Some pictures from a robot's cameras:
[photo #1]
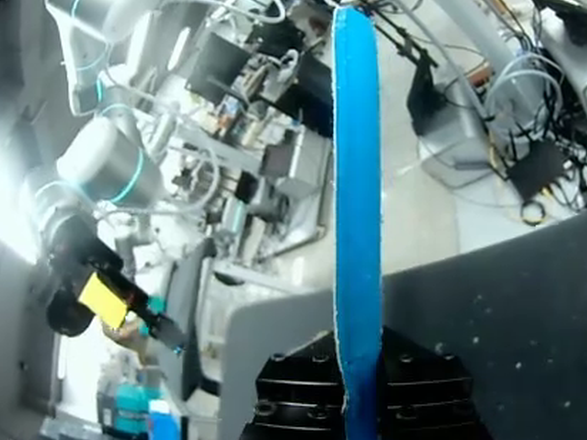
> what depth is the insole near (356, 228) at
Looks like 0.07 m.
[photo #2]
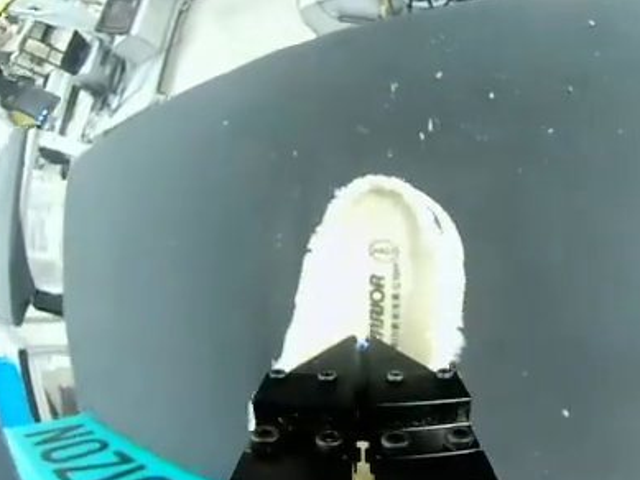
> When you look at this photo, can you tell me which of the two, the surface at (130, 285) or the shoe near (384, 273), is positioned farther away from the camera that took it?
The surface at (130, 285) is more distant.
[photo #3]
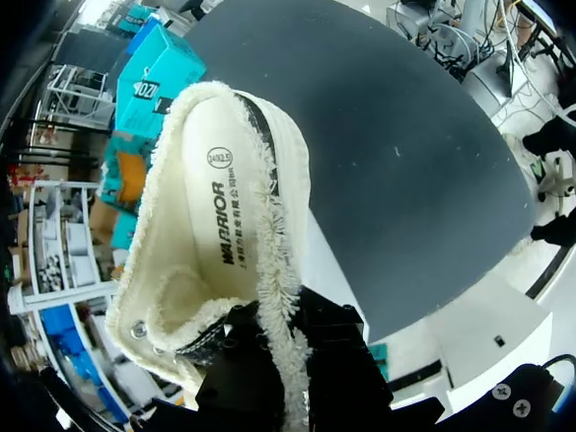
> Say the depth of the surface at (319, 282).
Depth: 0.34 m.
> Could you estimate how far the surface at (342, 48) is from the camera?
The surface at (342, 48) sits about 0.31 m away.
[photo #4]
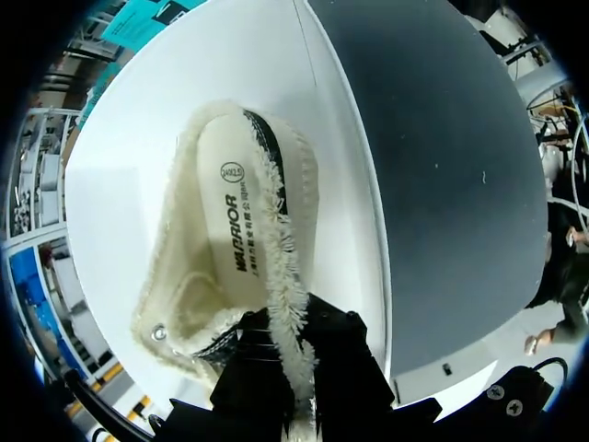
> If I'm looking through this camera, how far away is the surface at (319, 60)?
Somewhere near 0.16 m.
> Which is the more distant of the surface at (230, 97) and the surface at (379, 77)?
Probably the surface at (230, 97).
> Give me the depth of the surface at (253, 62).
I'd estimate 0.17 m.
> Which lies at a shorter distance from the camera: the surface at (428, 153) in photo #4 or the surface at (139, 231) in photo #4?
The surface at (428, 153) in photo #4, I think.
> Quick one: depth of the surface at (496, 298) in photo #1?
It's roughly 0.17 m from the lens.
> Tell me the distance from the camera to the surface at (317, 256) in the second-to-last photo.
Close to 0.34 m.
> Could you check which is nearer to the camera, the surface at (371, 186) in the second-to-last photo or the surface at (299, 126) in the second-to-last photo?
That would be the surface at (371, 186) in the second-to-last photo.
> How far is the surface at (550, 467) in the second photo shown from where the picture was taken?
0.15 m, roughly.
